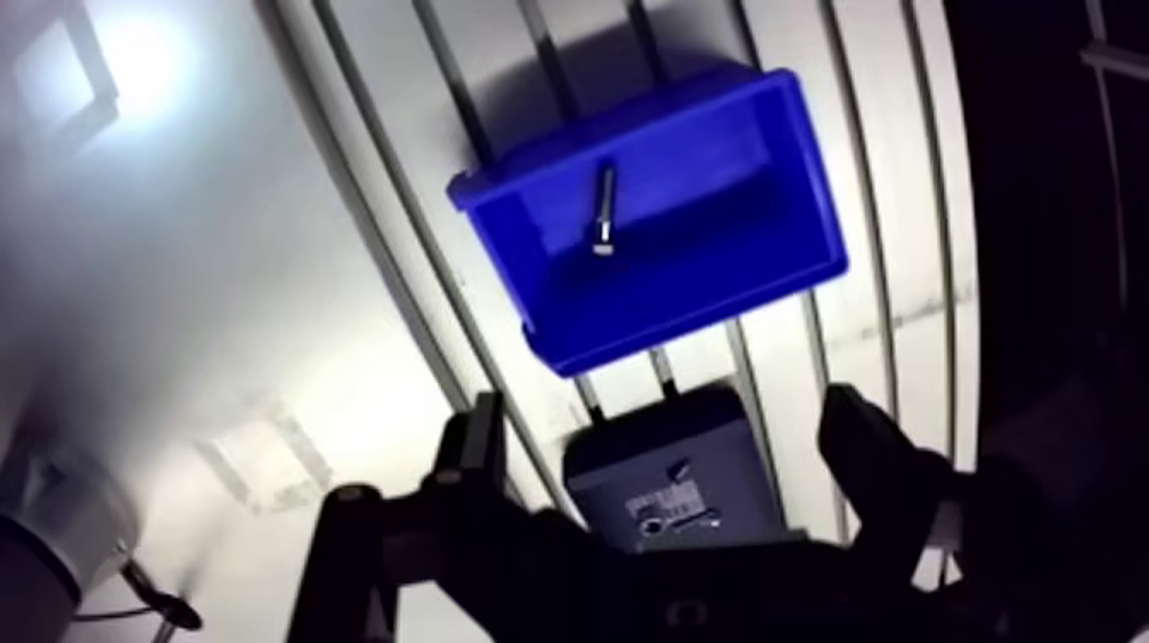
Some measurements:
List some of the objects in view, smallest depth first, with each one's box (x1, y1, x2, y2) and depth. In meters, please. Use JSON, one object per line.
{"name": "metal bolt", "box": [593, 164, 617, 257], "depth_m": 0.339}
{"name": "blue plastic bin", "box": [448, 65, 848, 376], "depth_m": 0.347}
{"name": "dark gray box", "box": [564, 385, 787, 552], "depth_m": 0.435}

